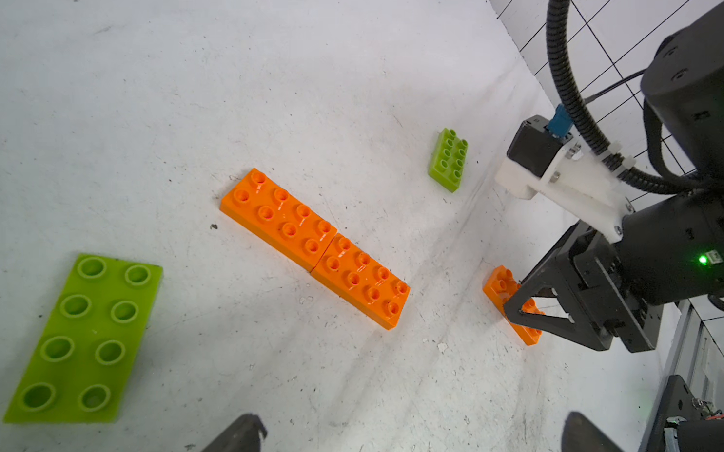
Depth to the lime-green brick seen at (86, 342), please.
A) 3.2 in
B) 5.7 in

B) 5.7 in

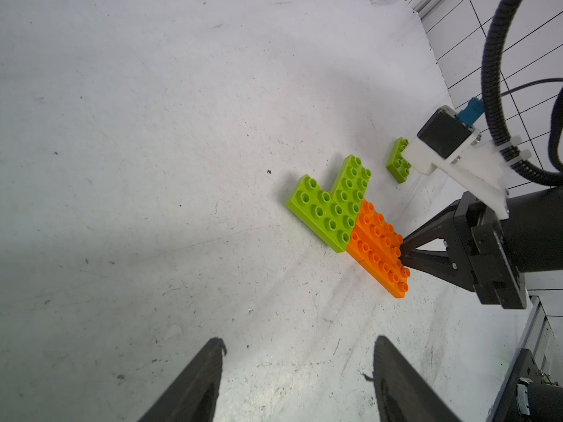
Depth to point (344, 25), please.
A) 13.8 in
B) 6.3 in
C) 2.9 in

A) 13.8 in

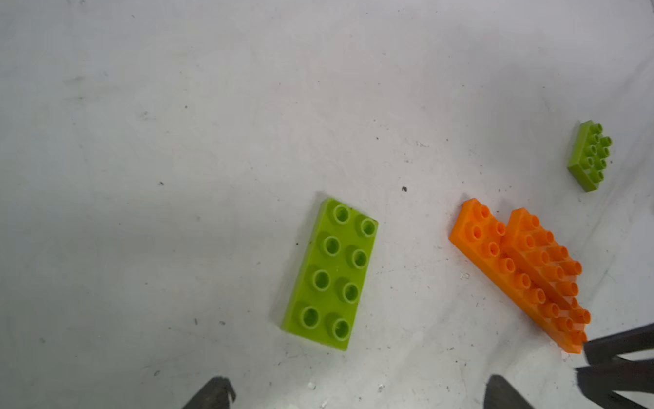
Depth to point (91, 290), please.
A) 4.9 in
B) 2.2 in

A) 4.9 in

